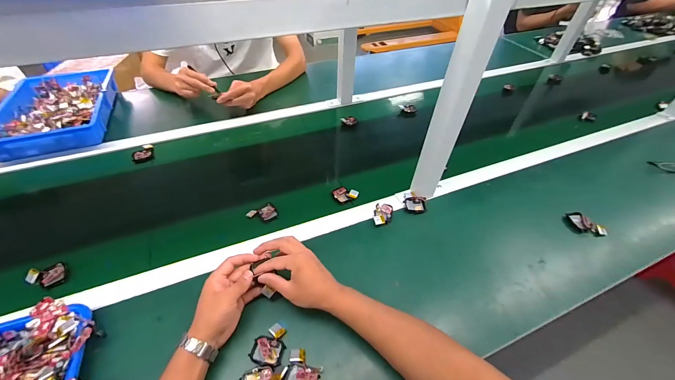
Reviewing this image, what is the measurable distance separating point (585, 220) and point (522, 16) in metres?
1.34

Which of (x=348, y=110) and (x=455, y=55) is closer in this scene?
(x=455, y=55)

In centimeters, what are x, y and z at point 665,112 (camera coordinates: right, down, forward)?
(95.7, -22.8, 83.1)

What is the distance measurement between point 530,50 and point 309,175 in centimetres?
109.4

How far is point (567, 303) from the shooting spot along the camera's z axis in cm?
50.3

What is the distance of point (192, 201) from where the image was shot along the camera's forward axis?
1.30 meters

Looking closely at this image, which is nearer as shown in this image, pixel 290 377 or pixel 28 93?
pixel 290 377

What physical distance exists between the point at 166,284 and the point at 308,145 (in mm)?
921

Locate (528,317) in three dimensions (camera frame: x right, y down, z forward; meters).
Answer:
(0.321, 0.214, 0.479)

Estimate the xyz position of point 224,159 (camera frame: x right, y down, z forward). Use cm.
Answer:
(-50.0, -13.6, 125.8)

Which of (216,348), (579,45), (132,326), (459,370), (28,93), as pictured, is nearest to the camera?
(459,370)

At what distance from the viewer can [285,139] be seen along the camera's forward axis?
4.185 ft

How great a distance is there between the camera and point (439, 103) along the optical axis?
1.606ft

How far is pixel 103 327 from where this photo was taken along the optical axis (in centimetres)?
43.3

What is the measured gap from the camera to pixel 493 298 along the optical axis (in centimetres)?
48.0

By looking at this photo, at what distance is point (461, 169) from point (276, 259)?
77.39 inches

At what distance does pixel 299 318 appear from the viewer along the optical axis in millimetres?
463

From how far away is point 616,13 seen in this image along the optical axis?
1.60 metres

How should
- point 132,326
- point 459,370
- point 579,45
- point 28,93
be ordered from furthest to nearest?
point 579,45, point 28,93, point 132,326, point 459,370

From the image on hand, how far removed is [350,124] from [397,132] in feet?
0.62

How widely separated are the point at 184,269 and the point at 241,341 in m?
0.19

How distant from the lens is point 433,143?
54.0cm

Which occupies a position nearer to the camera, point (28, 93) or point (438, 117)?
point (438, 117)
